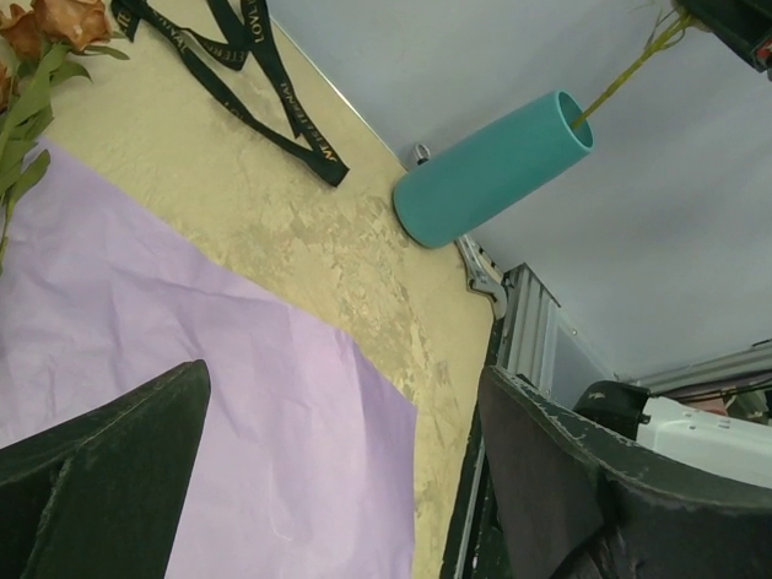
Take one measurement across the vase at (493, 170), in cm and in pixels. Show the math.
Actual span: about 8.4 cm
Endpoints: (472, 134), (513, 203)
Span in the image = sqrt((513 - 472)^2 + (203 - 134)^2) = 80 px
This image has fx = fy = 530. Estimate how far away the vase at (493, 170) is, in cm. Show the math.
Distance = focal length * actual span / span in the image = 530 * 8.4 / 80 = 55.6 cm
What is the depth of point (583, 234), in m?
0.74
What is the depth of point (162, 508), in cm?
11.4
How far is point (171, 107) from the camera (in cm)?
45.7
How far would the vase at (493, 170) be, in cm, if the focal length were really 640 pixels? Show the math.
Distance = focal length * actual span / span in the image = 640 * 8.4 / 80 = 67.2 cm
